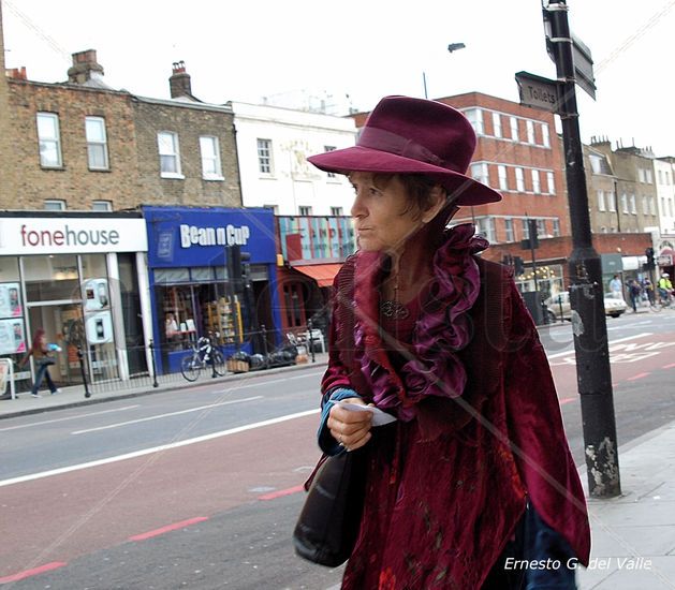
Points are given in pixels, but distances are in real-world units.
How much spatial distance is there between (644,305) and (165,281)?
105 ft

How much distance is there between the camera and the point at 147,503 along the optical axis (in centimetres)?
751

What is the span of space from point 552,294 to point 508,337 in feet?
78.0

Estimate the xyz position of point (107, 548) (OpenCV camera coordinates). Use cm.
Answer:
(-158, 175, 615)

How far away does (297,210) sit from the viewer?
3416 cm

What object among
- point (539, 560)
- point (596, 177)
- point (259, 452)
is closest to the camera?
point (539, 560)

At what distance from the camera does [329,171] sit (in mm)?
2275

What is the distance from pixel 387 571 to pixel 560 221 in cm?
5682

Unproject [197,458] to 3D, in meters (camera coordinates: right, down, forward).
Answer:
(-1.52, 1.78, 9.71)

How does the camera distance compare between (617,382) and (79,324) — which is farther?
(79,324)

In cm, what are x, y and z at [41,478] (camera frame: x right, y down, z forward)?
(-303, 188, 912)

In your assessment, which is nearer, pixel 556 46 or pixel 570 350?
pixel 556 46

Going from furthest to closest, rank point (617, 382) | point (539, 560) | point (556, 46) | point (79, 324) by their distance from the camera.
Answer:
point (79, 324) > point (617, 382) > point (556, 46) > point (539, 560)

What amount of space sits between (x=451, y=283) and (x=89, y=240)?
25077mm

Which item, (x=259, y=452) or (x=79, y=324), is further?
(x=79, y=324)

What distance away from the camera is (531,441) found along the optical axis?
6.70 ft

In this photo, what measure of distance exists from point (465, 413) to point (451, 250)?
0.40 m

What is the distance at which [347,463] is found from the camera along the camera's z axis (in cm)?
222

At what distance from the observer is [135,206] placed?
28672 millimetres

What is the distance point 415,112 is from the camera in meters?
2.22

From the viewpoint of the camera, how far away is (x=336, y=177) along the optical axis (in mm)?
35531

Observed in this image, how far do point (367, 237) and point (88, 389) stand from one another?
2242 cm

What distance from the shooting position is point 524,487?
207cm
